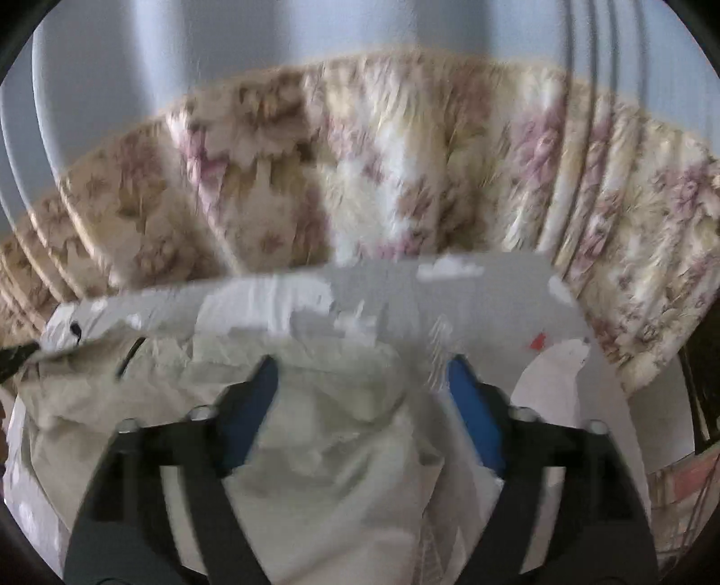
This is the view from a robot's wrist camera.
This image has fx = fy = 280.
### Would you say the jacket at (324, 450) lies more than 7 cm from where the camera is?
Yes.

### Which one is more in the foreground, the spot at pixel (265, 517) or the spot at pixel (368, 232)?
The spot at pixel (265, 517).

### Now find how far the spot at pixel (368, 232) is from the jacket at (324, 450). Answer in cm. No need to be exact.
31 cm.

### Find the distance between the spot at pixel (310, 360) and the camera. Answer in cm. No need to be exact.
24 cm.

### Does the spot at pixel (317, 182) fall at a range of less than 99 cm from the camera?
Yes.

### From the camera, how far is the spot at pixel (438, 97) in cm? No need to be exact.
25 cm.

